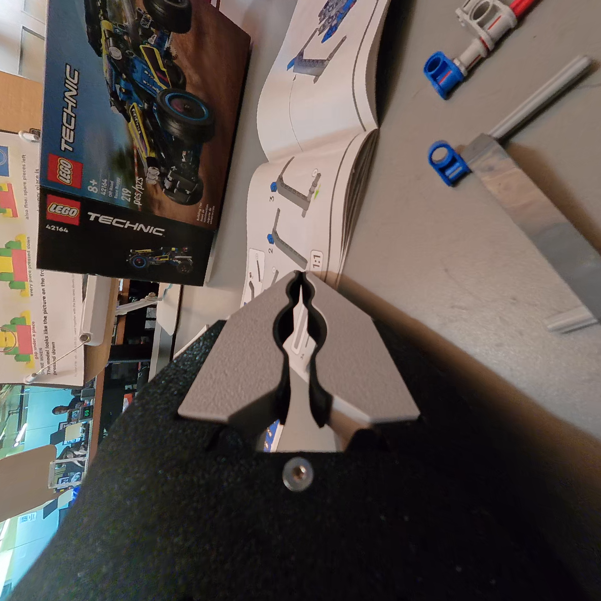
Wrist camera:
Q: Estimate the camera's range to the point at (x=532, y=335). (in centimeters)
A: roughly 7.4 cm
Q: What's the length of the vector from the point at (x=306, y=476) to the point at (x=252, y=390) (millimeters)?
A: roughly 26 mm
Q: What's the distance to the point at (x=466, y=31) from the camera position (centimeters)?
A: roughly 9.5 cm
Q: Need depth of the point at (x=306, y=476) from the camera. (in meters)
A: roughly 0.052 m
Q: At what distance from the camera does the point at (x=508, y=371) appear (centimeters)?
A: roughly 7.7 cm
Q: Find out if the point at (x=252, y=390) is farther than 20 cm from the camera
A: nope
